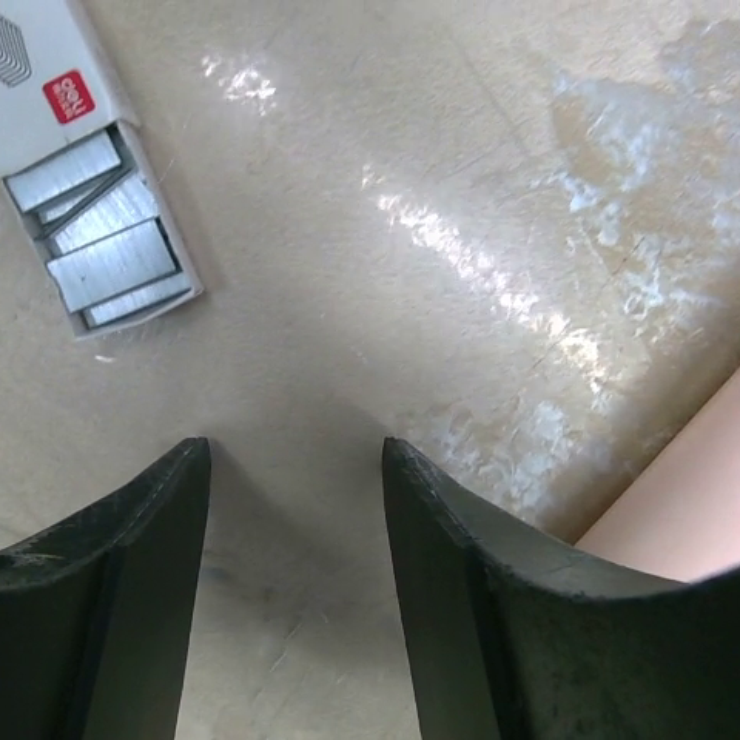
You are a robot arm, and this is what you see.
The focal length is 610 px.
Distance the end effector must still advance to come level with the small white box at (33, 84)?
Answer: Roughly 42 mm.
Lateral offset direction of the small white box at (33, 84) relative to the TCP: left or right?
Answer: From what I can see, left.
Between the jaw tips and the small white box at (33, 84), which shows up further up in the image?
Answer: In the image, the small white box at (33, 84) appears further up.
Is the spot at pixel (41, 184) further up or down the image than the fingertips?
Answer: The spot at pixel (41, 184) is further up in the image.
